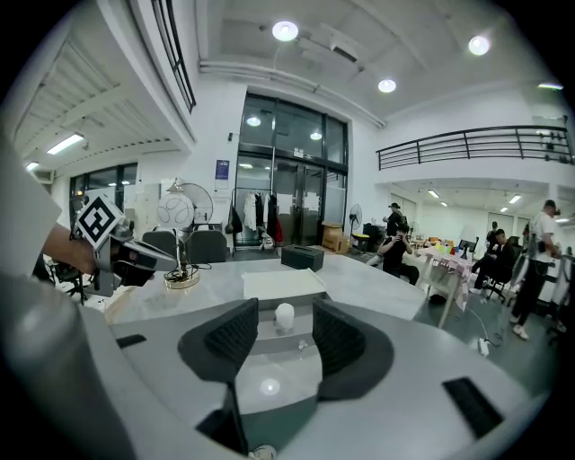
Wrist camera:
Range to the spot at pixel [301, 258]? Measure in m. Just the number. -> 0.662
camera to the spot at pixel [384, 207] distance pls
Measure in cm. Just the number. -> 459.8
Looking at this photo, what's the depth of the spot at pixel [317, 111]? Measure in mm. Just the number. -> 3515
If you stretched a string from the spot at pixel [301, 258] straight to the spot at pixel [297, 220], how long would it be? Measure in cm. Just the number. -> 324.4
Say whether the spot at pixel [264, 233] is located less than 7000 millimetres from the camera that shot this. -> Yes
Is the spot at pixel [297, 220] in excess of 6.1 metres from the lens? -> No
